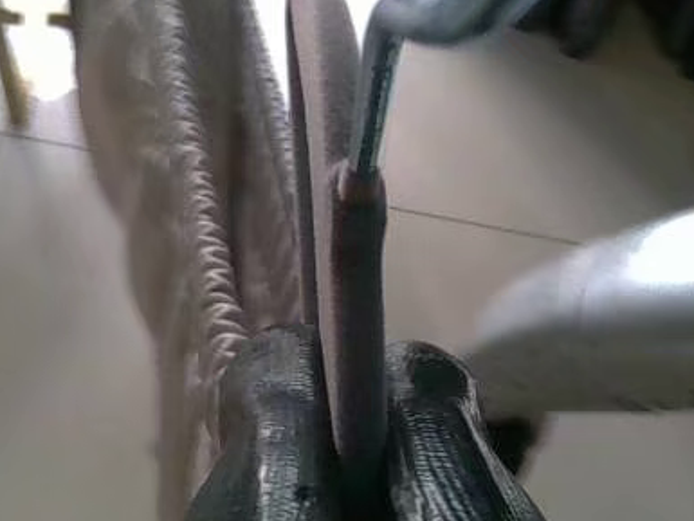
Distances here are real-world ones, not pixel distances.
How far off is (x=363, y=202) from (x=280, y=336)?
0.077 ft

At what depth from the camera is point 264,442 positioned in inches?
2.74

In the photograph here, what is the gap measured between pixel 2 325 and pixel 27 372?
75mm

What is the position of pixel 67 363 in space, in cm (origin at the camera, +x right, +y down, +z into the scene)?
(-35.0, 12.9, 89.6)

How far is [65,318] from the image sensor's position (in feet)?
3.027

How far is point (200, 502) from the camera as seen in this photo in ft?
0.228

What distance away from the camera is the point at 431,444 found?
67 millimetres

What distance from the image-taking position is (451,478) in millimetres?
65

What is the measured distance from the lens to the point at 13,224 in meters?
0.982

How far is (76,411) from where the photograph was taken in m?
0.872

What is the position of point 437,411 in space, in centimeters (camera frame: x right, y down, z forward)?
(0.8, 1.4, 7.0)

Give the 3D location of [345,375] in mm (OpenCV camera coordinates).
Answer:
(0, 11, 71)

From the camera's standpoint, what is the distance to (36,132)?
1060mm

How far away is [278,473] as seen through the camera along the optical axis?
67mm
